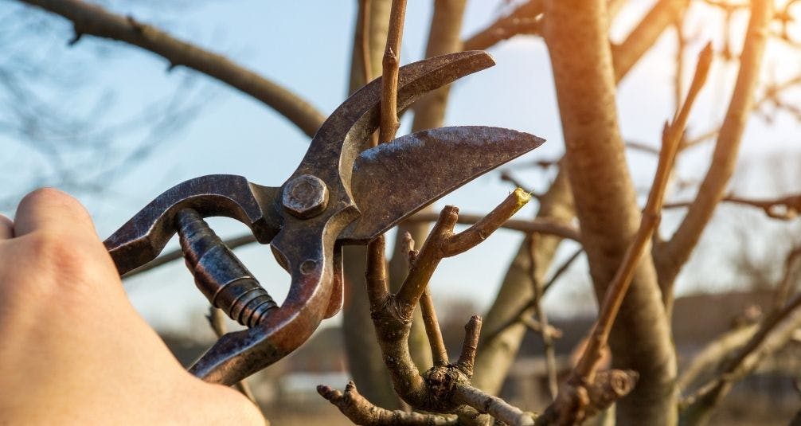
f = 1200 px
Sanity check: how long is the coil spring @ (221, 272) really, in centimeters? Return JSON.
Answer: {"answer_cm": 4}
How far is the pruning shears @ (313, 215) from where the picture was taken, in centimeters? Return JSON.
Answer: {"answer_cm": 39}
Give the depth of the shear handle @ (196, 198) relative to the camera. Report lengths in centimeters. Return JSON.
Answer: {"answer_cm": 39}
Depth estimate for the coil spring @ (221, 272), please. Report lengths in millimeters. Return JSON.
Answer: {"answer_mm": 364}
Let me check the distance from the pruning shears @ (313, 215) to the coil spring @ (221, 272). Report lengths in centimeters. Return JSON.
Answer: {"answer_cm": 4}
